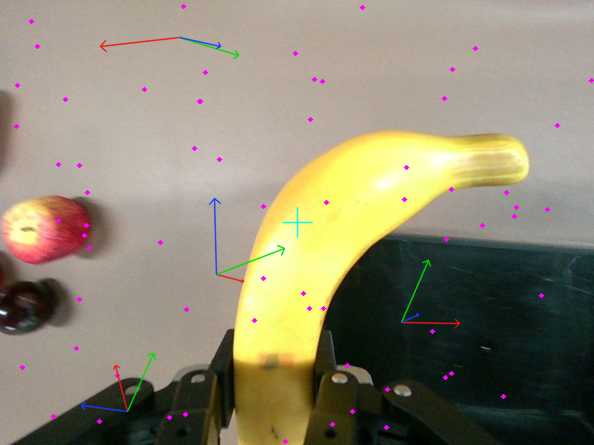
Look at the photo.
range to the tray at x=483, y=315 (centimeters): 35
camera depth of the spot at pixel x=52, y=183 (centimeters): 42
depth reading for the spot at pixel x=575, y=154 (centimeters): 33
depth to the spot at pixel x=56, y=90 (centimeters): 41
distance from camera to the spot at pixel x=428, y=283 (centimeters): 36
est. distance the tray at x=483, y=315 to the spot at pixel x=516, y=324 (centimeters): 3
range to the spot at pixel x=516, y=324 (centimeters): 34
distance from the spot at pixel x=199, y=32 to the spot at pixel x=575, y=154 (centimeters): 38
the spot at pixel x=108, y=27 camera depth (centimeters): 39
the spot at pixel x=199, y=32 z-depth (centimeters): 37
